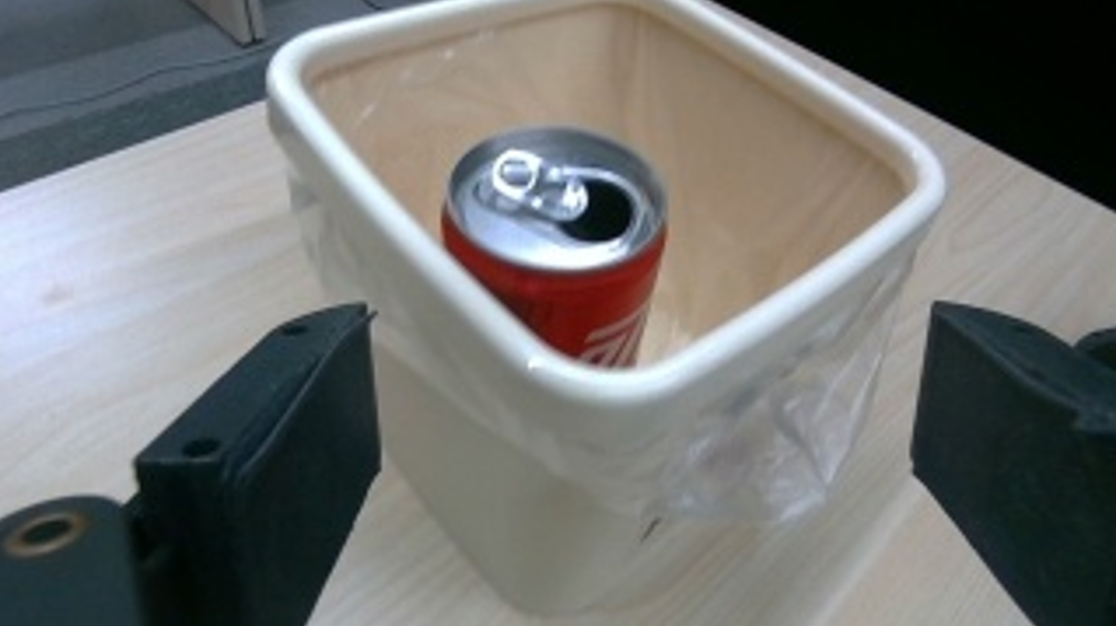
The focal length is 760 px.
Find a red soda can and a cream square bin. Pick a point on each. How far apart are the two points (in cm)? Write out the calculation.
Red soda can: pixel (554, 257), depth ≈ 17.5 cm
Cream square bin: pixel (585, 561), depth ≈ 23.4 cm
Offset across the image ≈ 9.1 cm
Depth offset = 23.4 - 17.5 = 5.9 cm
Total distance = √(offset across the image² + depth offset²) = √(9.1² + 5.9²) = 10.8 cm
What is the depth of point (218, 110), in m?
1.44
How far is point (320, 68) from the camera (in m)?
0.22
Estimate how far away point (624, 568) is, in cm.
26.2
